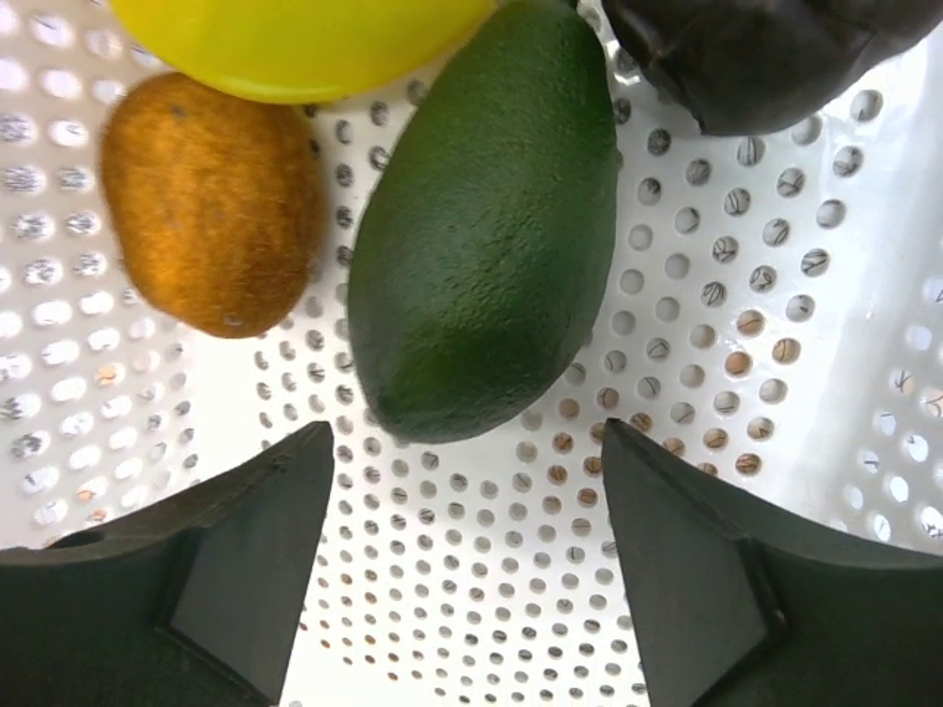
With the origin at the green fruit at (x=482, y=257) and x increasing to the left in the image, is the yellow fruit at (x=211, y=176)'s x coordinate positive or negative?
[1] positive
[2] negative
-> 1
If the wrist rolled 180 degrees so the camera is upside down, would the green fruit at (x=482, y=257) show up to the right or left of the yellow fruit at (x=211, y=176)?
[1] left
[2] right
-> 1
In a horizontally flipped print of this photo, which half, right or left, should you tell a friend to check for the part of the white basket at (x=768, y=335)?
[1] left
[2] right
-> 1
